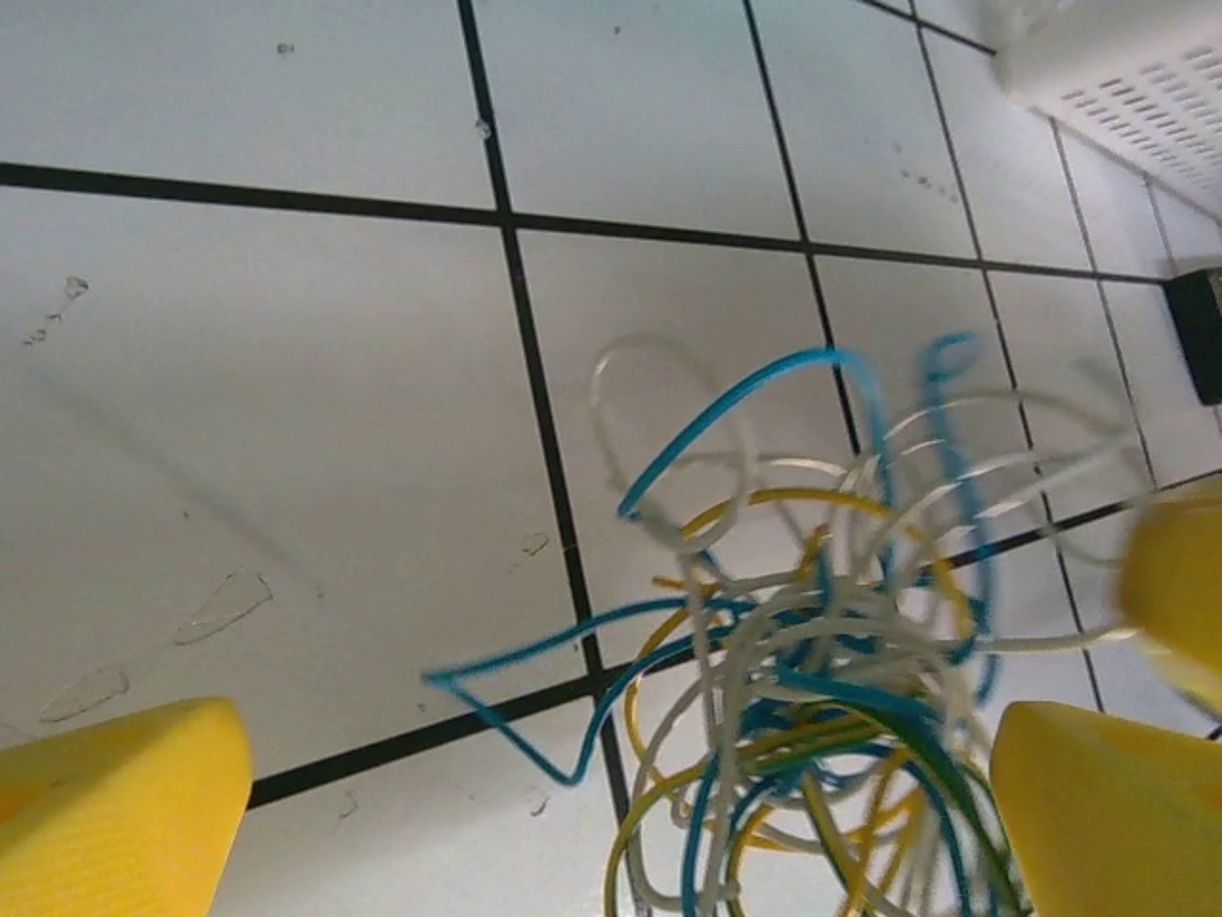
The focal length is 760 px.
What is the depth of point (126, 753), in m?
0.075
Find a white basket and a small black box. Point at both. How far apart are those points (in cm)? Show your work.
White basket: pixel (1127, 71), depth ~ 28.7 cm
Small black box: pixel (1194, 295), depth ~ 37.5 cm
Offset in the image plane ~ 11.5 cm
Depth offset = 37.5 - 28.7 = 8.8 cm
Total distance = sqrt(offset in the image plane**2 + depth offset**2) = sqrt(11.5**2 + 8.8**2) = 14.5 cm
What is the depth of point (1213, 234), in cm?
44.6
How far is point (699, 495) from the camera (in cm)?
17.9
